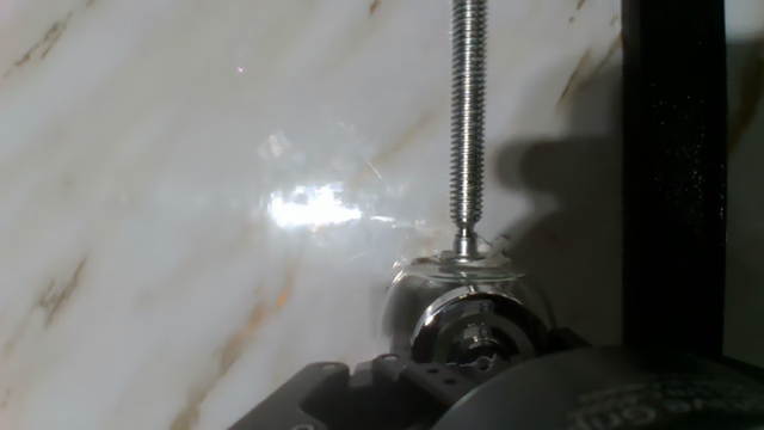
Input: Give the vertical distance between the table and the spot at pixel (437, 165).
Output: 0.000 metres.
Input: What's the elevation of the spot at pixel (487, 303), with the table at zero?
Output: 0.079 metres.
